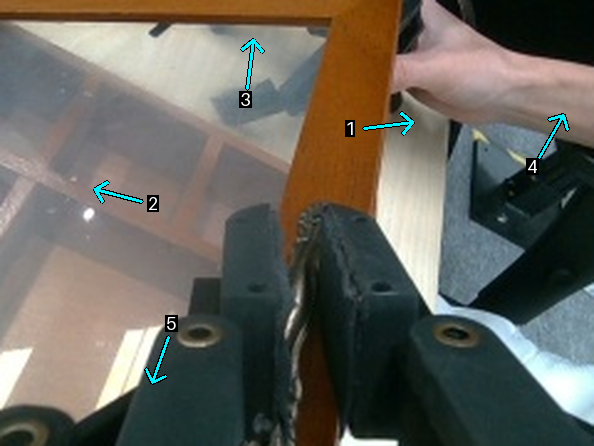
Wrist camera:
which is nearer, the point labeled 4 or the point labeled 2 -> Comparing the point labeled 4 and the point labeled 2, the smaller distance from the camera belongs to the point labeled 2.
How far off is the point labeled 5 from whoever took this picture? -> Measured from the camera, the point labeled 5 is 6.2 cm away.
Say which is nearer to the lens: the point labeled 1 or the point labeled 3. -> Between the point labeled 1 and the point labeled 3, the one closer to the camera is the point labeled 3.
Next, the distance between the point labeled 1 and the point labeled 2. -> The vector from the point labeled 1 to the point labeled 2 has a length of 30.6 cm.
